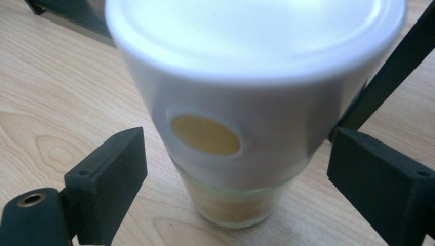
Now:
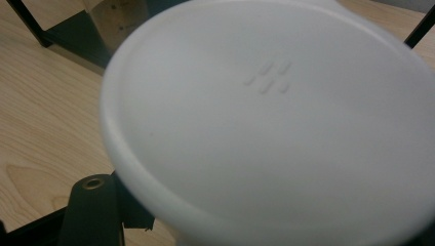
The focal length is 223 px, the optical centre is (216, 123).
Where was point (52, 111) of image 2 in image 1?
[41, 67]
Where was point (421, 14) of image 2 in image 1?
out of view
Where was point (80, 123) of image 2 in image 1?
[66, 76]
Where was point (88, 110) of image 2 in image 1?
[74, 65]
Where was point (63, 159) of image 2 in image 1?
[48, 105]
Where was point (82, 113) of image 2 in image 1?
[68, 68]
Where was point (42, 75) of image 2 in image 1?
[33, 38]
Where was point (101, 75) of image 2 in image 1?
[88, 36]
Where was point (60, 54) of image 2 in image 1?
[51, 20]
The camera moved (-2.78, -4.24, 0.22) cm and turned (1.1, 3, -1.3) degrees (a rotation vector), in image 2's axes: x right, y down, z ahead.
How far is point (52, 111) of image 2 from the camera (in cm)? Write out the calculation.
Match in image 1: (41, 67)
Lens distortion: small
Without the rotation = (41, 67) rotated by (-1.1, -3, 1.3) degrees = (24, 65)
Parallax in y = 65 - 111 = -46 px
Pixels from centre = 65 - 123 = -58 px
Depth = (focal length · move down - pixels from centre · move ahead) / parallax = (223 · (-4.24) - (-58) · 0.22) / (-46) = (-945.52 - (-12.76)) / (-46) = -932.76 / (-46) = 20.3 cm
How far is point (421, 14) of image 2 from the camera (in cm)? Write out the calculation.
Match in image 1: out of view, so can't triangulate
Depth by eye ≈ 29.3 cm
